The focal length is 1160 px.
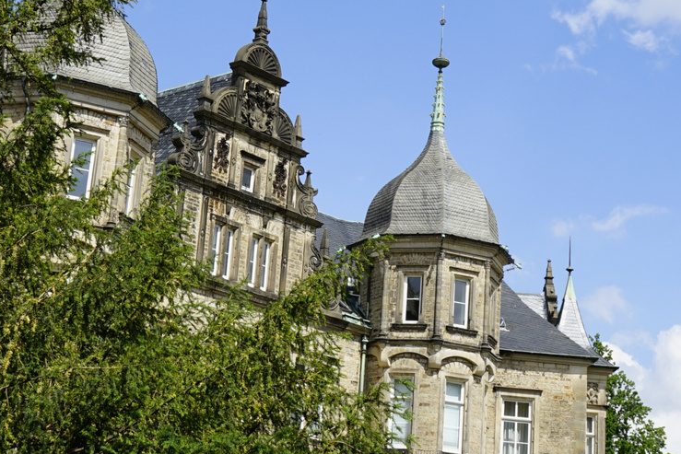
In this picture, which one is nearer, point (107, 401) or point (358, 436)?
point (107, 401)

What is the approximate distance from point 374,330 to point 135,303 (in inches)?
1005

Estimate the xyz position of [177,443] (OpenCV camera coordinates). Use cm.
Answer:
(-107, 141, 763)

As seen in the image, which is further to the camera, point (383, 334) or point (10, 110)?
point (383, 334)

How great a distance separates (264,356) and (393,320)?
2450cm

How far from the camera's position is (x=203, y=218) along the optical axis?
3019cm

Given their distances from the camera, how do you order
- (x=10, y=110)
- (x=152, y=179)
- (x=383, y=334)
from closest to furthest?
1. (x=152, y=179)
2. (x=10, y=110)
3. (x=383, y=334)

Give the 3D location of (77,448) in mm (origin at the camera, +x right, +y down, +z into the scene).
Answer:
(-1805, 1519, 8000)

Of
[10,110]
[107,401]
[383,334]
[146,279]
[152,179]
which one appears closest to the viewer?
[107,401]

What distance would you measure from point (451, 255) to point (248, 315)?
77.1 feet

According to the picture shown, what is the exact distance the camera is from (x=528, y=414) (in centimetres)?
3760

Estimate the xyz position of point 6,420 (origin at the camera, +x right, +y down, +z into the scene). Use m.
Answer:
(-2.18, 1.26, 7.59)

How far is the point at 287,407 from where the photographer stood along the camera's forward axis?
10693 mm

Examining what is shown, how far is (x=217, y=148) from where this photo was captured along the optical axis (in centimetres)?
3092

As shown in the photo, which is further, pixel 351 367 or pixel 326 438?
pixel 351 367

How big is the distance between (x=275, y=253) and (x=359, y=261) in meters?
19.9

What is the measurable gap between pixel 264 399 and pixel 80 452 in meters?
2.57

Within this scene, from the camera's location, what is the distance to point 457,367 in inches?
1366

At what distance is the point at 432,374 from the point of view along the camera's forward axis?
34.3 metres

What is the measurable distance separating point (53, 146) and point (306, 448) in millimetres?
3688

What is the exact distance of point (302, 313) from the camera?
10.9m

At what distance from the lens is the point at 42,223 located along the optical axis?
28.8 ft

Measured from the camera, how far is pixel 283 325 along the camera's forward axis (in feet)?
35.2
